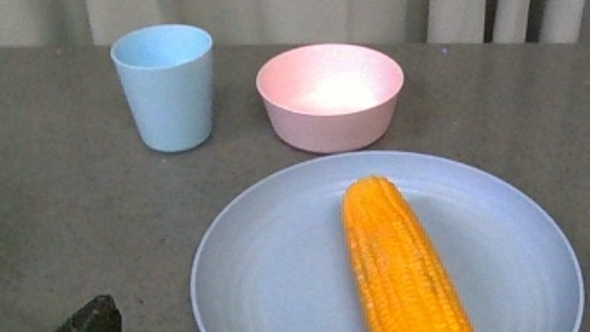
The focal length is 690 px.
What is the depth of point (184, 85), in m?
0.51
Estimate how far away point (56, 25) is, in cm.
71.5
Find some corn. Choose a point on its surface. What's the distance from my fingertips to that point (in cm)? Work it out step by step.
Where the fingertips would meet: at (400, 311), depth ≈ 10.0 cm
Corn: at (421, 331), depth ≈ 33.2 cm
Forward = object depth − fingertip depth = 33.2 − 10.0 = 23.2 cm
Right of the fingertips ≈ 2.8 cm
Down from the fingertips ≈ 6.2 cm
Distance = √(forward² + right² + down²) = √(23.2² + 2.8² + 6.2²) = 24.2 cm
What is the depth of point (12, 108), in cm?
60.0
